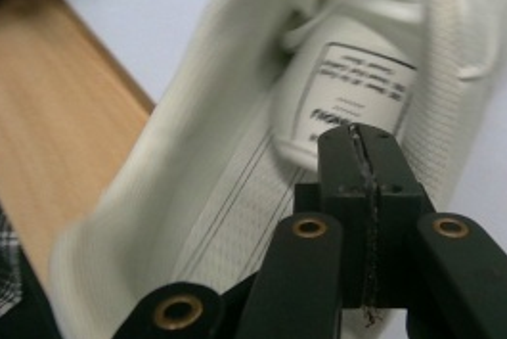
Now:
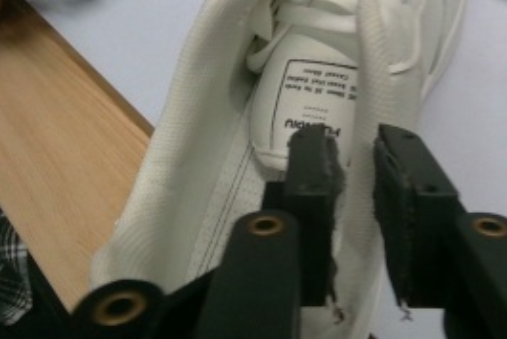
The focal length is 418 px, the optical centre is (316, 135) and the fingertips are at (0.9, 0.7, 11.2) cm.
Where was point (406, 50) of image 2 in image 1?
[479, 52]
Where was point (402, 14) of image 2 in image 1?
[479, 8]
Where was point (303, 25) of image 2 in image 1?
[351, 6]
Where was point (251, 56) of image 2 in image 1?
[287, 32]
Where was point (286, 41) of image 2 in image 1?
[329, 21]
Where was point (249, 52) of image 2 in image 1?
[285, 28]
